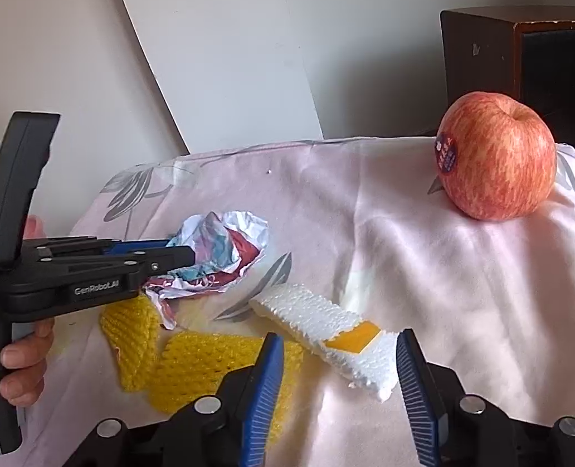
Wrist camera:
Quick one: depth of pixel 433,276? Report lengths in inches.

7.0

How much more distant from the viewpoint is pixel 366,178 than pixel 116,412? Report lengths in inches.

2.8

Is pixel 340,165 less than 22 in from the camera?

yes

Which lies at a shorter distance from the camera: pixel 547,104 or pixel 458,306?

pixel 458,306

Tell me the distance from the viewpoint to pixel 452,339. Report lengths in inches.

5.8

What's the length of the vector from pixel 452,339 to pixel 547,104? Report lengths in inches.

22.7

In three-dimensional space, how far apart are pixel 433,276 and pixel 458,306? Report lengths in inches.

1.0

